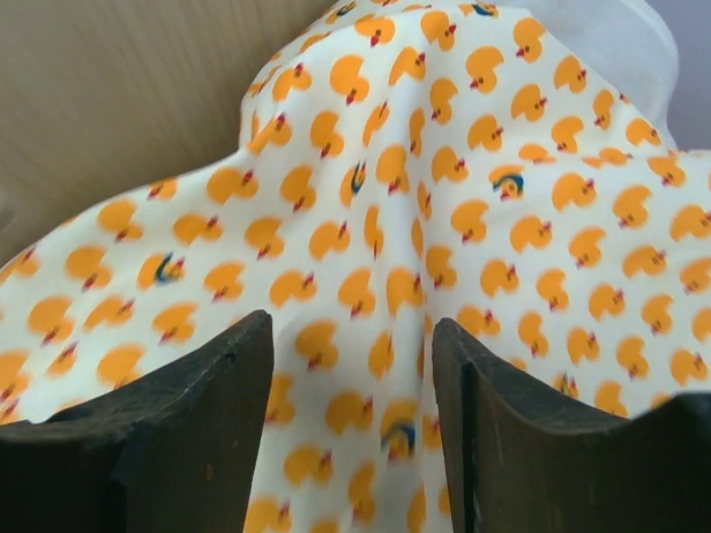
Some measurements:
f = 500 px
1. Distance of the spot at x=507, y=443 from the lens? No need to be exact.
~6 centimeters
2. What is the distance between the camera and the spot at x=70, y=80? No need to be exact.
~19 centimeters
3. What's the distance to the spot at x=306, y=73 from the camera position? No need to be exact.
~17 centimeters
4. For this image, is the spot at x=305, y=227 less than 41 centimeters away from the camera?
yes
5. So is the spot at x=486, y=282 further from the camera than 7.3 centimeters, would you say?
yes
